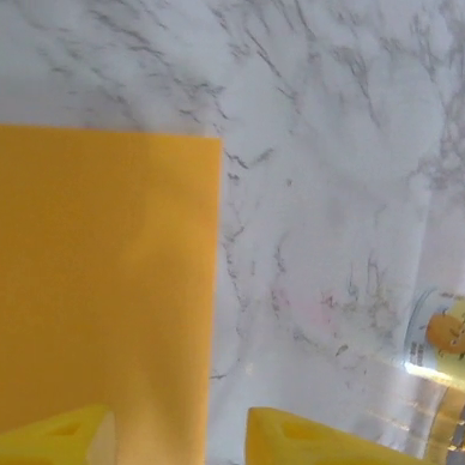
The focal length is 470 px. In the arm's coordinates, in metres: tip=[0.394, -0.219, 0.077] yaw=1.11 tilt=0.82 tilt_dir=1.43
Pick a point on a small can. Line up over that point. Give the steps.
Small can: at (462, 339)
Going straight down, the gripper lands at: (29, 340)
Offset right in the image ≈ 0.311 m
Offset up in the image ≈ -0.079 m
Image right, in the arm's axes = (cos(yaw), sin(yaw)) = (cos(1.11), sin(1.11)) = (0.445, 0.896)
Image up, in the arm's axes = (-sin(yaw), cos(yaw)) = (-0.896, 0.445)
Move = offset right × image right + offset up × image up = 0.311 × (0.445, 0.896) + (-0.079) × (-0.896, 0.445) = (0.209, 0.244) m
New position = tip + move = (0.394, -0.219) + (0.209, 0.244) = (0.603, 0.025) m
Length of the move = √(0.209² + 0.244²) = 0.321 m
Lined up already (within 0.02 m)? 0.321 ≥ 0.02, so no
